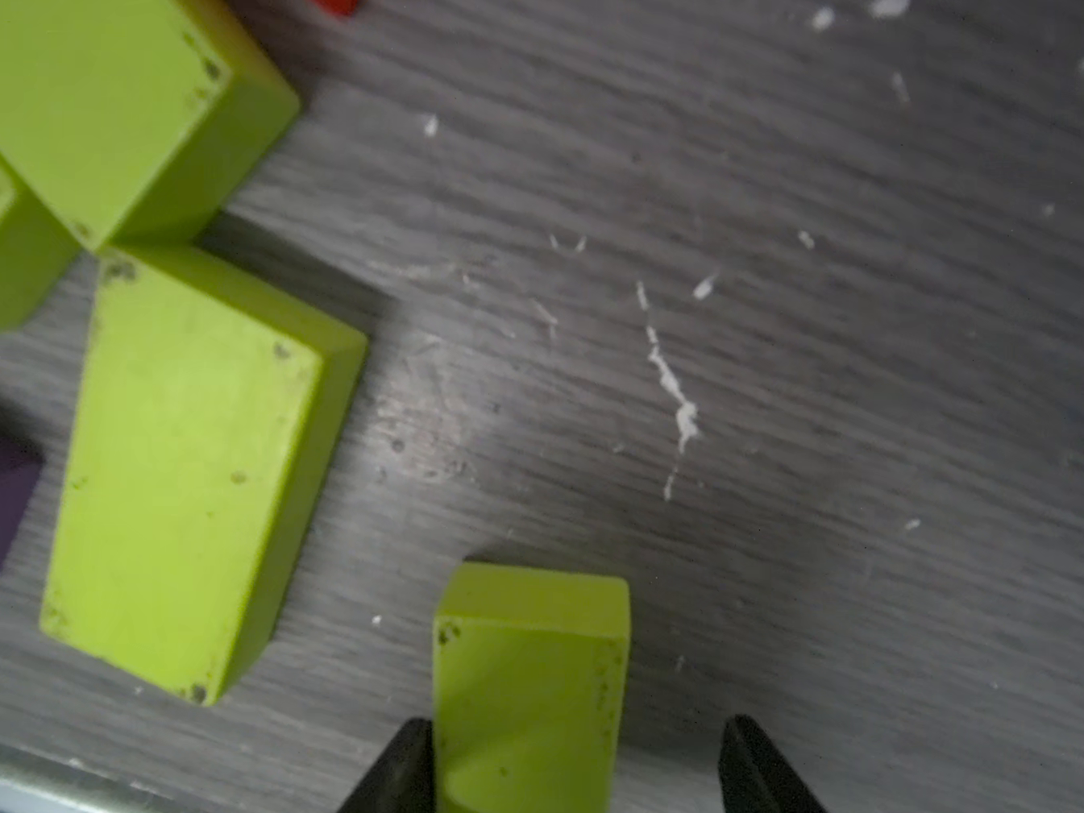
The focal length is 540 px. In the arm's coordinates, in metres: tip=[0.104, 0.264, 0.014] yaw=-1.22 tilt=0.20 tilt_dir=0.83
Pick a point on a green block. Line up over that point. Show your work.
Green block: pixel (530, 657)
Where the gripper would land: (591, 743)
Offset right in the picture ~ -0.008 m
Offset up in the picture ~ 0.024 m
Picture right, in the arm's axes = (cos(yaw), sin(yaw)) = (cos(-1.22), sin(-1.22)) = (0.344, -0.939)
Picture up, in the arm's axes = (-sin(yaw), cos(yaw)) = (0.939, 0.344)
Move = offset right * picture right + offset up * picture up = -0.008 * (0.344, -0.939) + 0.024 * (0.939, 0.344) = (0.020, 0.016) m
Goal = tip + move = (0.104, 0.264) + (0.020, 0.016) = (0.124, 0.280) m
Distance to move = sqrt(0.020**2 + 0.016**2) = 0.026 m
Lined up before the move (within 0.02 m)? 0.026 >= 0.02, so no
